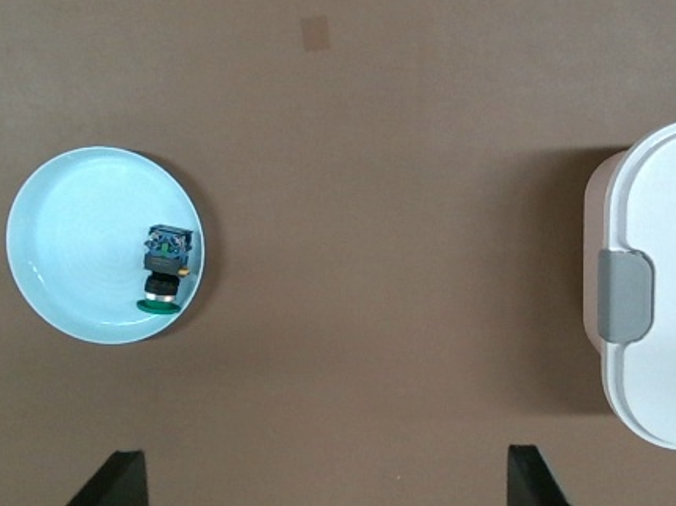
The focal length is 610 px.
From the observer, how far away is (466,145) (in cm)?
54.9

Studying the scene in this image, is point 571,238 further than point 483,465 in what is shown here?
No

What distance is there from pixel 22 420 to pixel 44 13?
0.395m

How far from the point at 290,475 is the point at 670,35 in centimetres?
54.8

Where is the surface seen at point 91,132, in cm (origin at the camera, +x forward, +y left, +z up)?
(57.4, 22.9, 11.3)

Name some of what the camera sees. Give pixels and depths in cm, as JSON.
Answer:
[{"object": "blue plate", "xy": [74, 239], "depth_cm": 59.2}]

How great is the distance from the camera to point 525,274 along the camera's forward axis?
56.5 cm

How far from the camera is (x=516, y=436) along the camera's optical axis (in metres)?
0.592

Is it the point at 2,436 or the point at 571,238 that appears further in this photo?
the point at 2,436

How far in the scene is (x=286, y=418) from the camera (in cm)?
60.7

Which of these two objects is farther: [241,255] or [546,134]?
[241,255]

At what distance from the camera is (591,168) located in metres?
0.544

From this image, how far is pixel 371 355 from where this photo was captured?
589 millimetres

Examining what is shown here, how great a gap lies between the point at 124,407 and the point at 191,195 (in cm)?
22.3

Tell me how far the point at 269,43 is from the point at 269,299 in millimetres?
237

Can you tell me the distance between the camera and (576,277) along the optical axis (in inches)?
22.11

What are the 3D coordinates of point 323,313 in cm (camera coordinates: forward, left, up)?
(58.6, 1.4, -5.7)

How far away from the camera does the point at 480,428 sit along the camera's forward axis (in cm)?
59.3
